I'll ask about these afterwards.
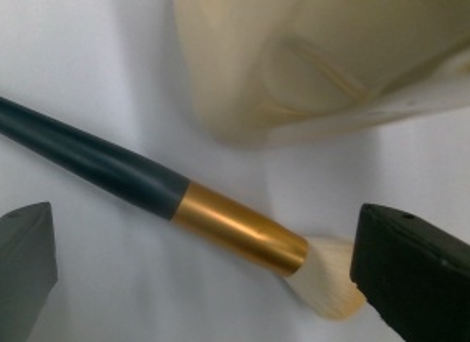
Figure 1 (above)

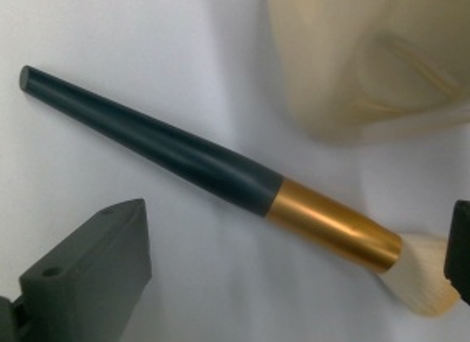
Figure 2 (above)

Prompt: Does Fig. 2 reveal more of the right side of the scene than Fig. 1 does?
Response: no

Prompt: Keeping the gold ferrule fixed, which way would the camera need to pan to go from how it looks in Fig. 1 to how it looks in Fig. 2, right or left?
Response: left

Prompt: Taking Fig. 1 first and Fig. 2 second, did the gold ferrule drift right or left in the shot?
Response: right

